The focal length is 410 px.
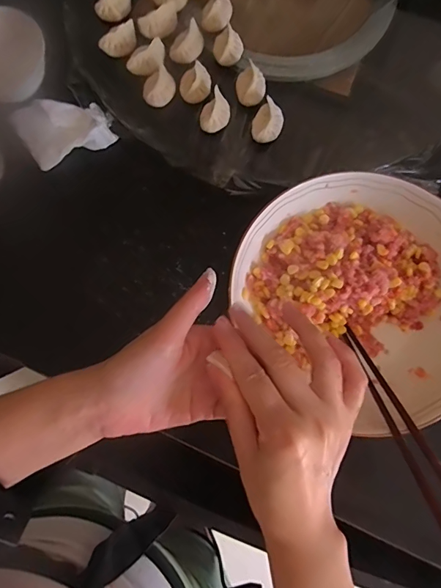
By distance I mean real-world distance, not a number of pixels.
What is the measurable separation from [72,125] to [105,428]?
0.419m

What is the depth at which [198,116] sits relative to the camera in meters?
0.507

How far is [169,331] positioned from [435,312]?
0.331 m

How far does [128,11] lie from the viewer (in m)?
0.549

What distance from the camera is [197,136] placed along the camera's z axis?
1.662ft

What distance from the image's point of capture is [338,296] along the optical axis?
16.80 inches

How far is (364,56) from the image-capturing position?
1.813 ft

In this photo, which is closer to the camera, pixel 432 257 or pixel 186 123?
pixel 432 257

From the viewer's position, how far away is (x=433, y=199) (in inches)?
16.74

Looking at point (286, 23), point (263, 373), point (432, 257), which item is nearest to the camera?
point (263, 373)

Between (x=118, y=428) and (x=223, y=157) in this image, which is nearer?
(x=118, y=428)

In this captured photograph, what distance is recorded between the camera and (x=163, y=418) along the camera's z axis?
28.1cm

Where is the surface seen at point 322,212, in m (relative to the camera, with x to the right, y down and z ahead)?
(0.116, -0.093, 0.467)

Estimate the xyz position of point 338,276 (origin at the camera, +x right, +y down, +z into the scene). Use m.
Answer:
(0.123, -0.018, 0.428)

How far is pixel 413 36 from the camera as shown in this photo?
564 millimetres

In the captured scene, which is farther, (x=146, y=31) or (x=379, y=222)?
(x=146, y=31)

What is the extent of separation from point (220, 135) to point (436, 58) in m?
0.310

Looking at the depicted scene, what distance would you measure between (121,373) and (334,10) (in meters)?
0.564

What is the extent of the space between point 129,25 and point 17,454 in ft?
1.685

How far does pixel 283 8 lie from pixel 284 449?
577 millimetres

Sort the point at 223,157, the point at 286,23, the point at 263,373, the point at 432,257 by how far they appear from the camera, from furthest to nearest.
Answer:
1. the point at 286,23
2. the point at 223,157
3. the point at 432,257
4. the point at 263,373

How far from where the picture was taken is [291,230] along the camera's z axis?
1.497 ft

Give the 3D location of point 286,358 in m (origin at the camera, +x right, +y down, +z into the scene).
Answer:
(0.041, 0.040, 0.253)
